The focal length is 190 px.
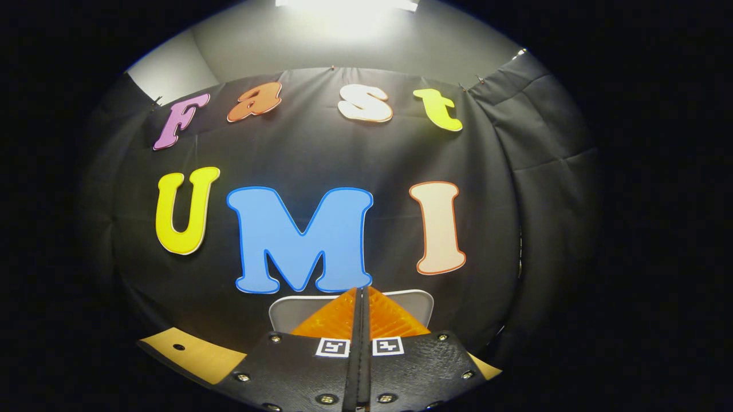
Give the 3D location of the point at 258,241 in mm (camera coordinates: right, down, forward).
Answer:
(-241, 81, 363)

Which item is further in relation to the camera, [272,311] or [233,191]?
[233,191]

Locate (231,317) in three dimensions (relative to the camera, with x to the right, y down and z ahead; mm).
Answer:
(-361, 334, 310)

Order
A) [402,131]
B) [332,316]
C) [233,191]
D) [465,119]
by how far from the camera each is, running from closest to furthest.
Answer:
[332,316]
[233,191]
[402,131]
[465,119]

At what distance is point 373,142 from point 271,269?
17.84 inches

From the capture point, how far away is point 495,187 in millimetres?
516

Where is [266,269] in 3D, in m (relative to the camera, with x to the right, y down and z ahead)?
(-0.222, 0.153, 0.356)

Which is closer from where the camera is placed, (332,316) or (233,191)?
(332,316)

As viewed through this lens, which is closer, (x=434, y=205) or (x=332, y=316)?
(x=332, y=316)

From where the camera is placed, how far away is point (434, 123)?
536 millimetres

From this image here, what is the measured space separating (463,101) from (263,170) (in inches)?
34.06

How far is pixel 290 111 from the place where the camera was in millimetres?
452

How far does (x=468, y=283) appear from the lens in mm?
452

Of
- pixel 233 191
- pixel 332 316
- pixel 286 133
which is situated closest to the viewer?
pixel 332 316

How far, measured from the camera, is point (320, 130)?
45.4cm

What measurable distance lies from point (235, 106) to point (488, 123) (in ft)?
3.334

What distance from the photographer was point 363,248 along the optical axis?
41.2cm

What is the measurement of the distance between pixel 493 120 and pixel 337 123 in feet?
2.236

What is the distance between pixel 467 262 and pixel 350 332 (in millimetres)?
508

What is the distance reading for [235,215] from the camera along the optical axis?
36.4 centimetres

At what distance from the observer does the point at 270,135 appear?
16.68 inches

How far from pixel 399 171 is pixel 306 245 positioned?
313 millimetres

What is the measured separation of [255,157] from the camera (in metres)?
0.404
